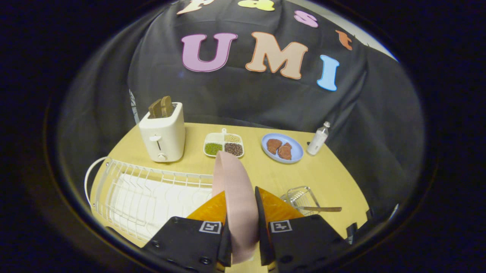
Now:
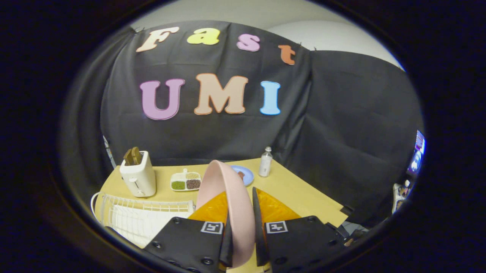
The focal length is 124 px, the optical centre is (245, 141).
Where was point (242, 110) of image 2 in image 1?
[298, 76]
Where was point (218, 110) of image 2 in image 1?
[273, 70]
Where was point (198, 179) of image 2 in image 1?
[239, 143]
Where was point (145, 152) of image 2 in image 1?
[178, 104]
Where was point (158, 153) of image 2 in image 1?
[193, 108]
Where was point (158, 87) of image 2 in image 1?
[204, 39]
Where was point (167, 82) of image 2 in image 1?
[215, 36]
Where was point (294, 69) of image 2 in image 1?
[352, 55]
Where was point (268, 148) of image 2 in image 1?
[327, 124]
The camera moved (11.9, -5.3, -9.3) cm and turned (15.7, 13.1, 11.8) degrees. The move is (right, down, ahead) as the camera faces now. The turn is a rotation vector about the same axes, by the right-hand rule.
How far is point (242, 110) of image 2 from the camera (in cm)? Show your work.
Match in image 1: (298, 76)
Lens distortion: too large to triangulate
Estimated depth ≈ 90.6 cm
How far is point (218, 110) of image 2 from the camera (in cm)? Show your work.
Match in image 1: (273, 70)
Lens distortion: too large to triangulate
Estimated depth ≈ 84.3 cm
